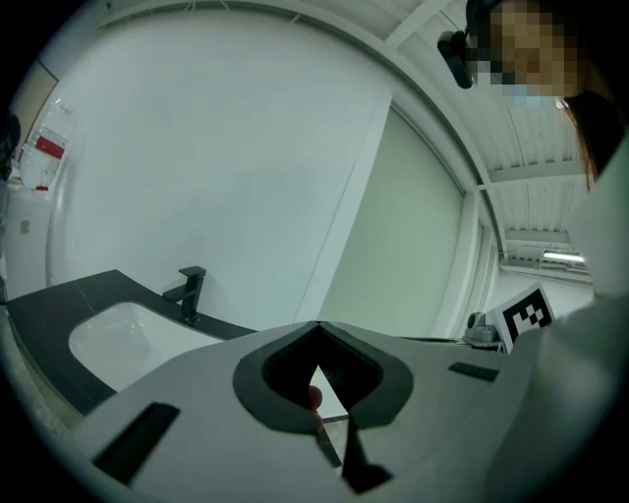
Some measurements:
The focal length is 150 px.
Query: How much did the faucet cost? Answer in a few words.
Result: Can't tell from the photo.
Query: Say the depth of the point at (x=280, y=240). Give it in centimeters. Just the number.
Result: 52.2
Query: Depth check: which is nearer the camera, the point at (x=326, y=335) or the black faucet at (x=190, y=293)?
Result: point at (x=326, y=335)
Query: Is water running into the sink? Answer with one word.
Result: No
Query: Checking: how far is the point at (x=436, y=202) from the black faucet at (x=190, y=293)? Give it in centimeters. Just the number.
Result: 175.0
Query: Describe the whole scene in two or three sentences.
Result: A fisheye view shows a white-walled room with a white basin set in a dark countertop and a black faucet beside it. A pale gripper with dark parts fills the bottom of the view, and a black-and-white square marker is at the right. A person with a blurred face is at the upper right, under a white ceiling with beams.
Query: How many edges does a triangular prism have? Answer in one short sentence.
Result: A triangular prism has nine edges.
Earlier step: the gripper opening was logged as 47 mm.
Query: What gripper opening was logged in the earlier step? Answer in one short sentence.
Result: The logged gripper opening was 47 mm.
